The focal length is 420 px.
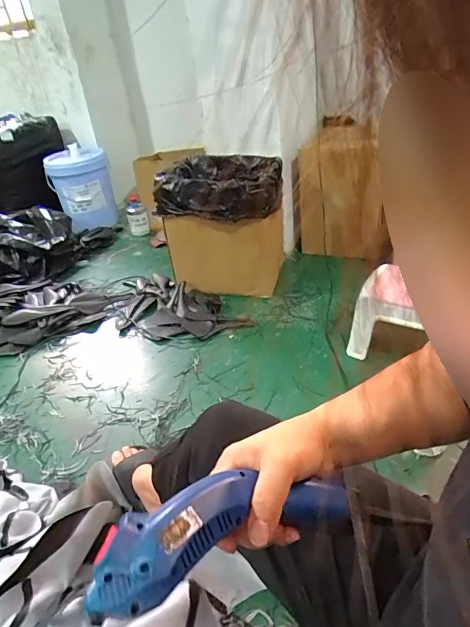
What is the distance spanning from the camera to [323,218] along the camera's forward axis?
1.530 metres

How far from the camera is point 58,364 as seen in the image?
1.272m

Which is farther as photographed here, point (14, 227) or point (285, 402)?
point (14, 227)

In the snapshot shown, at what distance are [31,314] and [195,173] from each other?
29.90 inches

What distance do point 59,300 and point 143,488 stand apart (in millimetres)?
909

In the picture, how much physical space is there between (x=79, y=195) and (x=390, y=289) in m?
1.448

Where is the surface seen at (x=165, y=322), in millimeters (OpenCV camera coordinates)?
(-229, 29, 1386)

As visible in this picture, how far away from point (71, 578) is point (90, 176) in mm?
1642

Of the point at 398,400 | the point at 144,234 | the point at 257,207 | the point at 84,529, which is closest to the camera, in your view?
the point at 398,400

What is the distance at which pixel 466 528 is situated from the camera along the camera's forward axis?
0.787 ft

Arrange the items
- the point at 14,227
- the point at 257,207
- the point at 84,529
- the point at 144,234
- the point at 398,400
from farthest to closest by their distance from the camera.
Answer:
the point at 144,234, the point at 14,227, the point at 257,207, the point at 84,529, the point at 398,400

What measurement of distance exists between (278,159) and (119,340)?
2.621 feet

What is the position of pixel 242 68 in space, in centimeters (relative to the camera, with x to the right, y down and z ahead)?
(2.3, -79.9, 137.1)

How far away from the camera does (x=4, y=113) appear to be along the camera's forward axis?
71.34 inches

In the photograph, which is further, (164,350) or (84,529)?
(164,350)

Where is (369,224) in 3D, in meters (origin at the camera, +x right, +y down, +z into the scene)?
(0.475, -0.313, 1.483)

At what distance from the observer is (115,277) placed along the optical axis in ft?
5.469

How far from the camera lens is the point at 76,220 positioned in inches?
78.39

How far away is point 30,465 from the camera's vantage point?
0.980 m

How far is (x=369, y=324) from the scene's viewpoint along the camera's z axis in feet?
3.715

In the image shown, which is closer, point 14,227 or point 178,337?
point 178,337

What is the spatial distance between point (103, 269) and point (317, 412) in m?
1.578

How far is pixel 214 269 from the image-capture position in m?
1.488
